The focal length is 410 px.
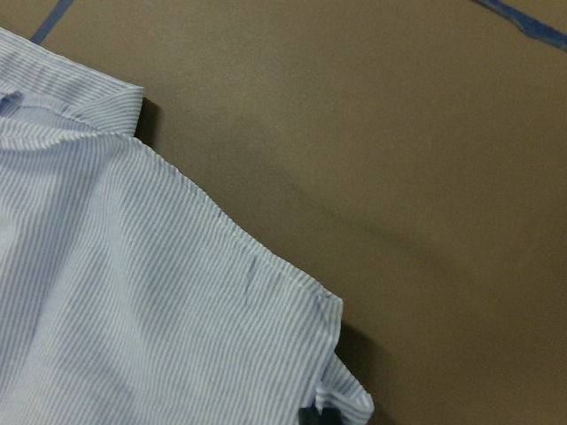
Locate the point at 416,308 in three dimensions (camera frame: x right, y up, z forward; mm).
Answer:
(61, -45, 190)

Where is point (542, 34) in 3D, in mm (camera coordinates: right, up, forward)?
(125, 85, 197)

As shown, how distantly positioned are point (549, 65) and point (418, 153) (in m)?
0.074

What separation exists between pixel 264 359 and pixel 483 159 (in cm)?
13.6

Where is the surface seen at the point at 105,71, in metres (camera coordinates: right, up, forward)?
(-0.113, 0.088, 0.258)

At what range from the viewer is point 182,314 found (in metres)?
0.192

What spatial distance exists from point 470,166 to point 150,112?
0.180 metres

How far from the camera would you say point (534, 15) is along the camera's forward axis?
0.658 ft

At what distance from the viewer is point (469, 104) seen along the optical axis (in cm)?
20.1

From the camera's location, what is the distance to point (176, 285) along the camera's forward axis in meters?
0.196

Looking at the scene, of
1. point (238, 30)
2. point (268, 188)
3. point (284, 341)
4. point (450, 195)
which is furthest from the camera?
point (238, 30)

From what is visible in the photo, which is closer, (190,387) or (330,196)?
(190,387)

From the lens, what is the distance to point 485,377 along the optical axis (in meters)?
0.178

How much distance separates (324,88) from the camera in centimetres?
22.1

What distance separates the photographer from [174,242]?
0.654 feet

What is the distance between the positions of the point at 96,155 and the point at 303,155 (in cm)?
11.3

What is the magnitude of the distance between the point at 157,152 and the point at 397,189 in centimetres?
13.7

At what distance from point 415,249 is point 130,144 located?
158 mm

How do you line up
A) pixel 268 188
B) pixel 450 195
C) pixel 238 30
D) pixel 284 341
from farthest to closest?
pixel 238 30 → pixel 268 188 → pixel 450 195 → pixel 284 341

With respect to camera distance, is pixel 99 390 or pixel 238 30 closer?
pixel 99 390

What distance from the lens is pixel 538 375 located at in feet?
0.570

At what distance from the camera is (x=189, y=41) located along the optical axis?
248mm

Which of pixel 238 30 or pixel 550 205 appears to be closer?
pixel 550 205
